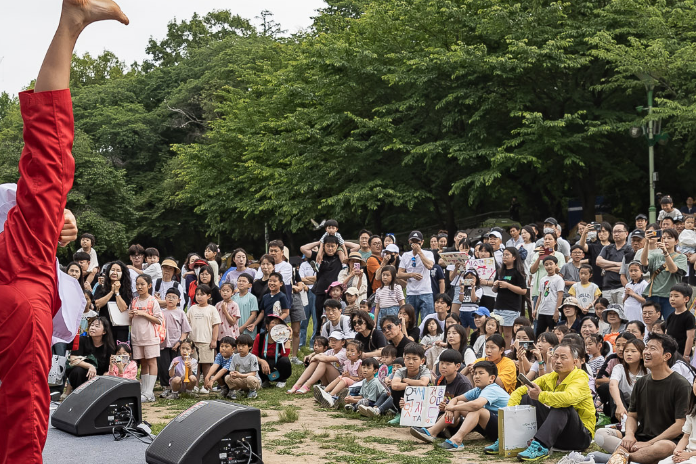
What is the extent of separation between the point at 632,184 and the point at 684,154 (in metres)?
1.09

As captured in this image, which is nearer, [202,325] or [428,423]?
[428,423]

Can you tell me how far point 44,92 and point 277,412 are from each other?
19.3 ft

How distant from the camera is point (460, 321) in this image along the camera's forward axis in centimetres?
1010

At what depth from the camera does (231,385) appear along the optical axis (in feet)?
31.6

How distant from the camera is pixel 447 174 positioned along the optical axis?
19.4m

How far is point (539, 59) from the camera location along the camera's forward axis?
17080 mm

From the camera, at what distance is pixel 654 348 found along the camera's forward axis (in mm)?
6454

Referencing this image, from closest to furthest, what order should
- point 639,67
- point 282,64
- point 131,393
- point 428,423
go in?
point 131,393 < point 428,423 < point 639,67 < point 282,64

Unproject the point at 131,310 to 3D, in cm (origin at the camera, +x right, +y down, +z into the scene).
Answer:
(-221, 80, 932)

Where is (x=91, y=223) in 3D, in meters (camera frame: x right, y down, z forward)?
(-7.72, -0.23, 27.58)

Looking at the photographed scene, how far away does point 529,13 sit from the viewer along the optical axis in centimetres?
1766

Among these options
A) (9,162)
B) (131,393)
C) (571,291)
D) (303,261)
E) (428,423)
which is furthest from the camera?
(9,162)

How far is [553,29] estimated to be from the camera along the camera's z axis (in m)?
17.4

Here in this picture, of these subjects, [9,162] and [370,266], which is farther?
[9,162]

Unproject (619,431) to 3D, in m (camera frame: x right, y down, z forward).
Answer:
(1.91, 1.42, 6.59)

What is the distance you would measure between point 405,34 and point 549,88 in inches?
143

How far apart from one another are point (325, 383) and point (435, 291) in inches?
84.0

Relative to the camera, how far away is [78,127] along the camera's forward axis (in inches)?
1276

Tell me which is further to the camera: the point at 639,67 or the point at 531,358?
the point at 639,67

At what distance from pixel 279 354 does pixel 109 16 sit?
772 centimetres

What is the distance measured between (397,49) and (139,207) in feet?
40.3

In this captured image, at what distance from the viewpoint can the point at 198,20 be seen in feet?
138
